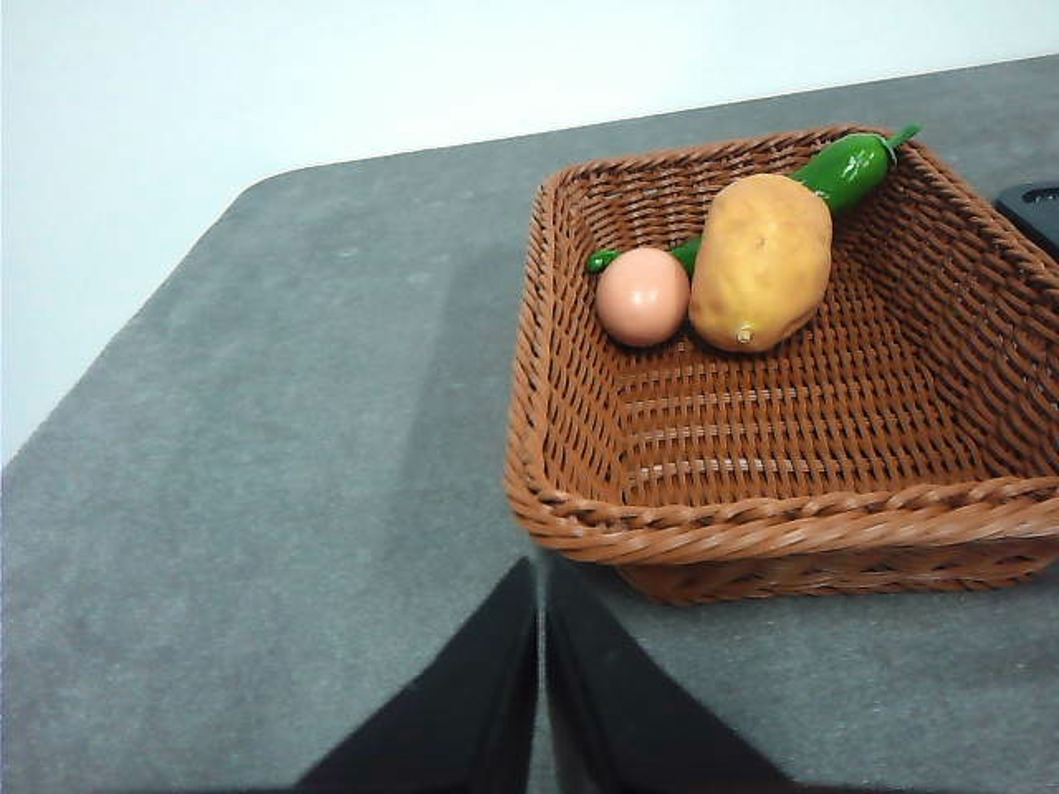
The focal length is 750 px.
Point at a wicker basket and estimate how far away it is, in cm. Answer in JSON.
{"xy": [795, 530], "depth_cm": 19.1}
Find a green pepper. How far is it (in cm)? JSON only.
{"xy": [844, 166], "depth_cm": 37.3}
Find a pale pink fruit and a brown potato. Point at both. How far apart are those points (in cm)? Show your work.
Pale pink fruit: pixel (644, 296), depth ≈ 33.5 cm
Brown potato: pixel (761, 263), depth ≈ 30.3 cm
Difference across the image ≈ 4.4 cm
Depth difference = 33.5 - 30.3 = 3.2 cm
Total distance = √(difference across the image² + depth difference²) = √(4.4² + 3.2²) = 5.4 cm
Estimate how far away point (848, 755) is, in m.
0.205
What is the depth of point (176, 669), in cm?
26.1
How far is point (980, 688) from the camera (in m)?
0.215
